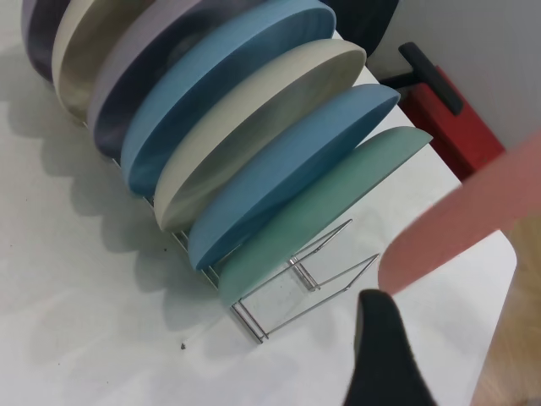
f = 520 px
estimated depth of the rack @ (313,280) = 0.471 m.
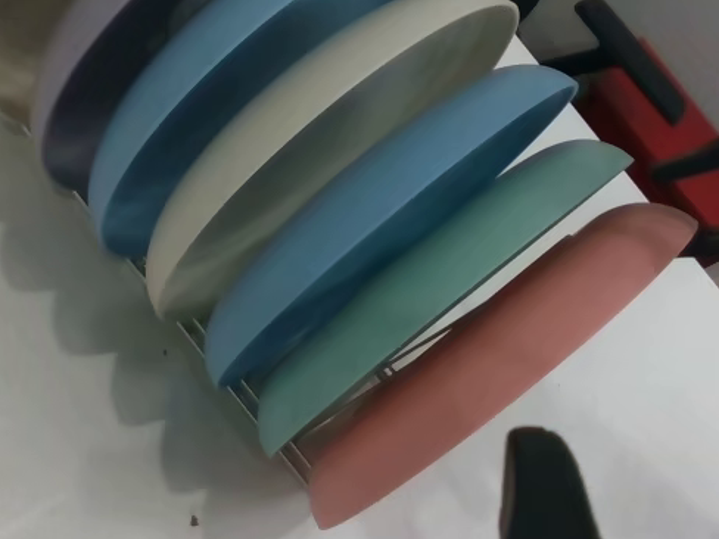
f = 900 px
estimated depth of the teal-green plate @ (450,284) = 0.286 m.
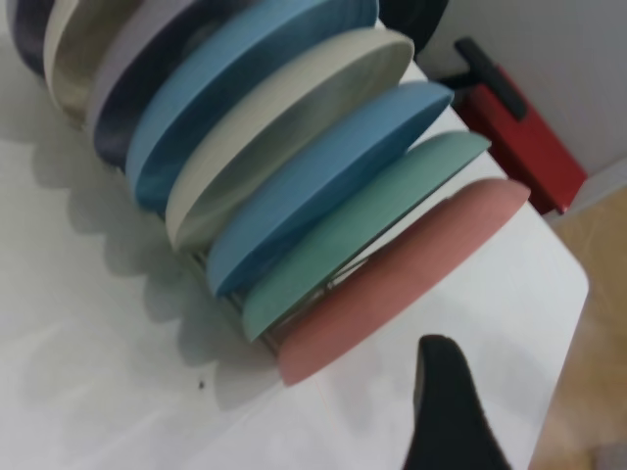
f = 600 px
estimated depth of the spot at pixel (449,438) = 0.088 m.
